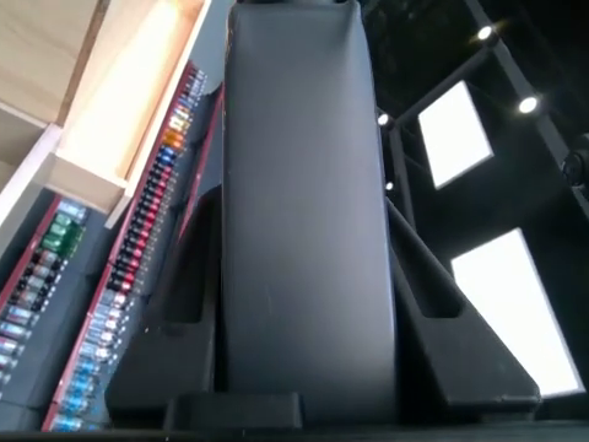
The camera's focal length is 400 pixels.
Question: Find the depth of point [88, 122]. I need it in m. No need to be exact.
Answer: 0.98

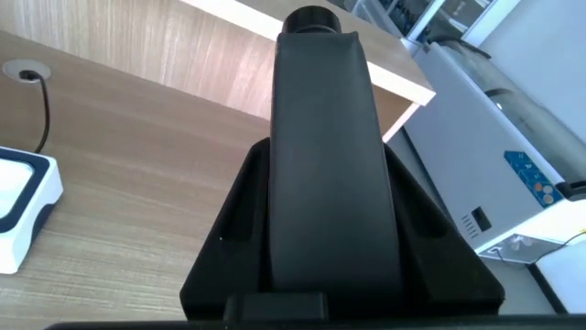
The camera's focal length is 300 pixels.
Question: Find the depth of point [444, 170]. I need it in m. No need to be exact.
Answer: 1.94

